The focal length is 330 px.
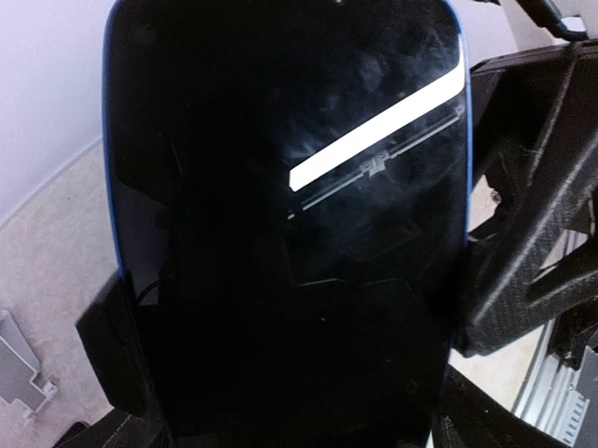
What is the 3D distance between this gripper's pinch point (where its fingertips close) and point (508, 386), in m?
0.366

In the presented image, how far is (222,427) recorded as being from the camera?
6.8 cm

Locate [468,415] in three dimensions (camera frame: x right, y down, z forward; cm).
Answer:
(4.4, 5.0, 6.8)

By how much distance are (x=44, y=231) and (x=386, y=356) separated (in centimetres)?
49.7

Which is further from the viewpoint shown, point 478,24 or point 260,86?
point 478,24

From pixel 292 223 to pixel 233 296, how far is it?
0.018 m

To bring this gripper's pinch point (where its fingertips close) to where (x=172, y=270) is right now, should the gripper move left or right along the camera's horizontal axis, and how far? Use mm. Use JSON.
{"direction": "left", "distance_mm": 25}

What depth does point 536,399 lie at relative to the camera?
301mm

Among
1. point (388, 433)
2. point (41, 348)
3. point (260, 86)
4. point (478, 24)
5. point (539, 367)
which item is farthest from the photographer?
point (478, 24)

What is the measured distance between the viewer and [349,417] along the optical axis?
71 mm

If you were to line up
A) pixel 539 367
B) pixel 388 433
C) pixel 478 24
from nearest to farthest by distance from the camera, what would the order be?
pixel 388 433 < pixel 539 367 < pixel 478 24

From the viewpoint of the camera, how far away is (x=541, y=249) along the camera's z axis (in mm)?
54

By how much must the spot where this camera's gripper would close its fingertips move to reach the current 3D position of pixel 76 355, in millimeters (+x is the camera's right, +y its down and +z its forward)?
(-260, 101, 206)

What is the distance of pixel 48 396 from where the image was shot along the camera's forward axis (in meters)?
0.269

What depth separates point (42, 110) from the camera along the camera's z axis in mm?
368

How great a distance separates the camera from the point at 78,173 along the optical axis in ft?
1.420

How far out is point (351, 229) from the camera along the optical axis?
0.196 ft

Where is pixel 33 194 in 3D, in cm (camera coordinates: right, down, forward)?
(-43.9, -4.9, 41.8)

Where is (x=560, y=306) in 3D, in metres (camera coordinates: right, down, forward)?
(0.062, 0.020, 0.060)

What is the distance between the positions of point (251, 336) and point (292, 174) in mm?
33

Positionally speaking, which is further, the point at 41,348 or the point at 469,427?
the point at 41,348

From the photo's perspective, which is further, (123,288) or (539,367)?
(539,367)

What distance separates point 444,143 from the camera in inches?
2.27

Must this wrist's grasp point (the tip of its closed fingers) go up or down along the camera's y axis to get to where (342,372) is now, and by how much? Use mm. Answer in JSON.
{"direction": "up", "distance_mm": 18}

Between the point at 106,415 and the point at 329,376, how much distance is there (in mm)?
57

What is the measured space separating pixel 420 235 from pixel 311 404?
45 mm

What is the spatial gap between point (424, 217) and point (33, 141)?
0.555m
